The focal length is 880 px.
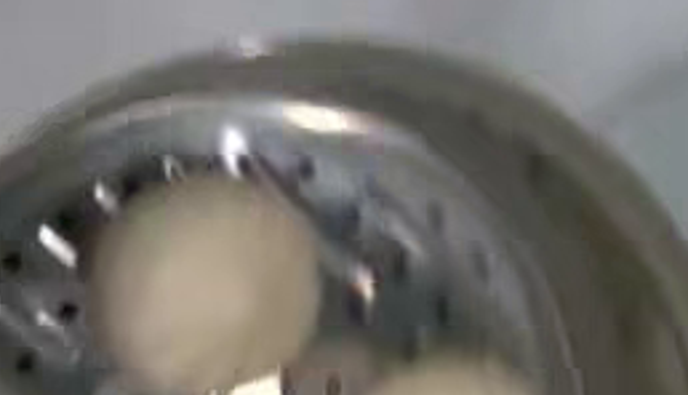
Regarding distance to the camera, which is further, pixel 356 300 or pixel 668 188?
pixel 668 188

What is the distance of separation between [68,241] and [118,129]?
0.133ft

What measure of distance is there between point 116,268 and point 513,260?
0.146m

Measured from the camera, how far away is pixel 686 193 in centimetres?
56.6

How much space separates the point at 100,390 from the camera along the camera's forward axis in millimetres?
286

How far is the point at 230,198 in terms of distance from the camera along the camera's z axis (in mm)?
272

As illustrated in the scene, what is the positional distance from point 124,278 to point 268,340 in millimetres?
48

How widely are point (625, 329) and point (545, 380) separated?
3.5 cm

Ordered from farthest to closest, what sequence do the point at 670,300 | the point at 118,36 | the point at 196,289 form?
the point at 118,36 > the point at 670,300 > the point at 196,289

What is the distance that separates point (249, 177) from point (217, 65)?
7.6cm

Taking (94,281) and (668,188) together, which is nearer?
(94,281)

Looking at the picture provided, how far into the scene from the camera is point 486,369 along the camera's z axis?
328 mm

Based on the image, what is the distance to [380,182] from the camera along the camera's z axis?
1.044 ft

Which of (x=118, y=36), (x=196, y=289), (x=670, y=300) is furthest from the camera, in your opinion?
(x=118, y=36)

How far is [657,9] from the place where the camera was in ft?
1.826

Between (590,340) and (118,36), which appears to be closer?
(590,340)

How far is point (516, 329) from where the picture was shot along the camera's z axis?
0.340 meters

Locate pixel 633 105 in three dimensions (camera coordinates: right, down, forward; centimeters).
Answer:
(16.1, -5.0, 55.1)

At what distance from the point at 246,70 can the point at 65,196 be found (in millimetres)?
81

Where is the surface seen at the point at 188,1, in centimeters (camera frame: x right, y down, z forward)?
(-7.9, -9.7, 44.9)

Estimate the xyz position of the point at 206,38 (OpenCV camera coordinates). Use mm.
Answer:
(-70, -79, 452)

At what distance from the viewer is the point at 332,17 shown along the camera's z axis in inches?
18.86

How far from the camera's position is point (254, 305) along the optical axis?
262 millimetres
